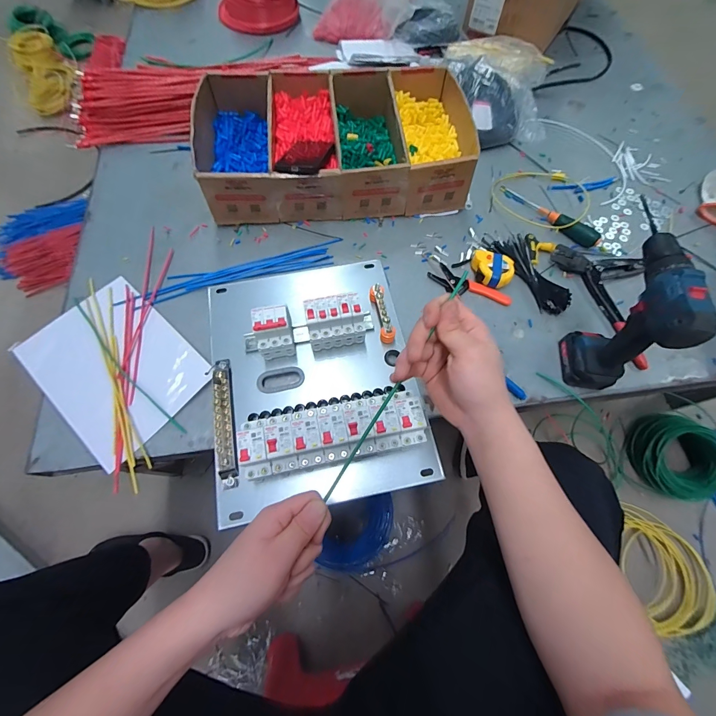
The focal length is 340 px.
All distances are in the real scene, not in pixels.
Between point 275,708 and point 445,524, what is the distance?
0.543 meters

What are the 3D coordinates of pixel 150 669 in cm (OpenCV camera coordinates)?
(-15.6, 23.5, 25.6)

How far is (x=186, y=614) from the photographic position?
0.887 ft

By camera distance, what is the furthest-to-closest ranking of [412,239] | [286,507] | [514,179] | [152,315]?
1. [514,179]
2. [412,239]
3. [152,315]
4. [286,507]

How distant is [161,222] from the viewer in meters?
0.705

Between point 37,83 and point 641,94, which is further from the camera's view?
point 37,83

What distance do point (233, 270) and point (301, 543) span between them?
0.523 metres

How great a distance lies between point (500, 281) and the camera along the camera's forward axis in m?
0.630

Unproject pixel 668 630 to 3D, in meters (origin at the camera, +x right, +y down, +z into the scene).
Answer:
(0.770, 0.676, 0.843)

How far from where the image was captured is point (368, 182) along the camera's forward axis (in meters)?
0.639

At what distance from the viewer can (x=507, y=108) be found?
813 millimetres

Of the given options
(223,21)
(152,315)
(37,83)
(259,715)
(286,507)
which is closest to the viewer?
(286,507)

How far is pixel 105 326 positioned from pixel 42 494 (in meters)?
0.622

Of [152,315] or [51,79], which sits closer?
[152,315]

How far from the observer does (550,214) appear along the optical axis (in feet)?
2.384

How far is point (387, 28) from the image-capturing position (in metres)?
0.972

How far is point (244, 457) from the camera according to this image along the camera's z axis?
17.17 inches

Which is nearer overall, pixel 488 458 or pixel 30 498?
pixel 488 458

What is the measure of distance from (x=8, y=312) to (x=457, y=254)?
54.03 inches

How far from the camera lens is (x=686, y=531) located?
0.939 meters

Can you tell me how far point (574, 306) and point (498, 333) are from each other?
0.555 feet

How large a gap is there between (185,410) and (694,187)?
3.907 feet

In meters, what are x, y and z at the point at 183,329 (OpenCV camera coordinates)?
(-0.305, -0.050, 0.595)
